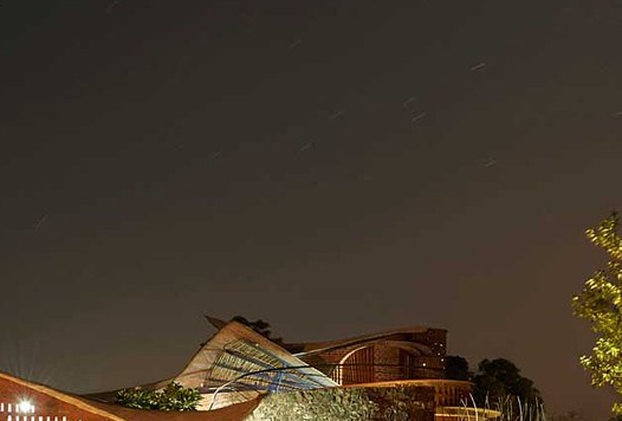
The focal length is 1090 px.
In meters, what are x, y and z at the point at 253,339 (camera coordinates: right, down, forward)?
(-1.12, 2.54, 21.30)

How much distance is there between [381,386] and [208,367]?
631cm

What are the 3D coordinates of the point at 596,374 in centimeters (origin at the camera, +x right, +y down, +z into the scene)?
(364, 209, 1374)

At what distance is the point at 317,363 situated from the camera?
23789mm

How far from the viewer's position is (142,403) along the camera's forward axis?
17695mm

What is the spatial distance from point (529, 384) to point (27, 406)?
20.8 m

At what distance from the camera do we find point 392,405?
16.9 meters

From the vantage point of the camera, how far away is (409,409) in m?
16.8

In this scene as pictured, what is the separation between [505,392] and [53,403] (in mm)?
18826

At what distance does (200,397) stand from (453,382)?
495 centimetres

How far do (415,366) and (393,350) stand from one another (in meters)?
0.81

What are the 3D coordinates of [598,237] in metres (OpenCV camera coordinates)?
(3.54, 0.33, 13.27)

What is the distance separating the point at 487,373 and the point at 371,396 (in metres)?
16.0

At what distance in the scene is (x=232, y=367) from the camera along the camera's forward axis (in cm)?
2160

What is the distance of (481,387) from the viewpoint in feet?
102

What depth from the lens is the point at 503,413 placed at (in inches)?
734

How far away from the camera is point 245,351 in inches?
846

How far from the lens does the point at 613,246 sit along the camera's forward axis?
1312 centimetres
